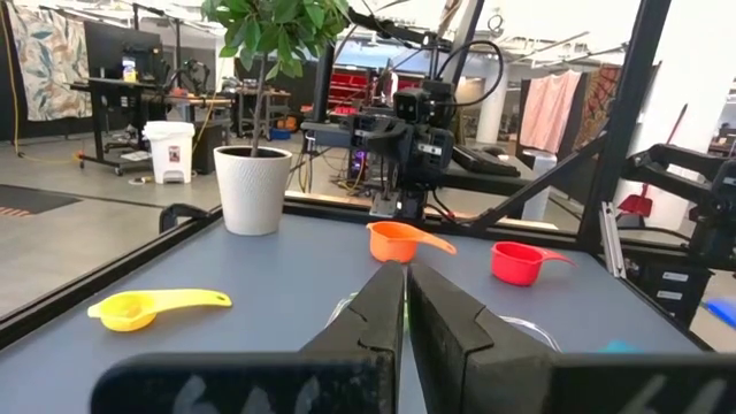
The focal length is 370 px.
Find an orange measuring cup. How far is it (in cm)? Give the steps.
Location: (395, 236)
Opposite edges: (371, 240), (452, 245)
Apparent size = √((452 − 371)² + (245 − 240)²) = 81 px
Real size ≈ 13.1 cm
Depth = focal length × real size / apparent size = 370 × 13.1 / 81 = 59.8 cm
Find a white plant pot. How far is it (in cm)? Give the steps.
Location: (251, 177)
Opposite edges: (220, 190), (284, 190)
Apparent size = 284 − 220 = 64 px
Real size ≈ 10.5 cm
Depth = focal length × real size / apparent size = 370 × 10.5 / 64 = 60.7 cm
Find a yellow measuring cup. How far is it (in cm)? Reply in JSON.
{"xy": [127, 311], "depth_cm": 38.0}
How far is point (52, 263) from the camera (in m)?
2.107
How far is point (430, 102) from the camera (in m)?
0.616
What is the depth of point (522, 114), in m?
5.368
